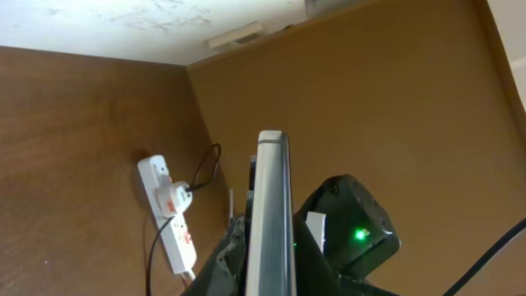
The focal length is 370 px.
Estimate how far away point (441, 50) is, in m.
0.92
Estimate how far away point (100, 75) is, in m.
0.60
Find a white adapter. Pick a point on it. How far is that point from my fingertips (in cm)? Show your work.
Where the fingertips would meet: at (271, 233), depth: about 9.5 cm
White adapter: at (168, 195), depth: about 60.4 cm
Forward = object depth - fingertip depth = 60.4 - 9.5 = 50.9 cm
Right of the fingertips: about -17.7 cm
Down from the fingertips: about 11.7 cm
Total distance = sqrt(forward^2 + right^2 + down^2) = sqrt(50.9^2 + (-17.7)^2 + 11.7^2) = 55.1 cm
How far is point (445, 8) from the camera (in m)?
0.91
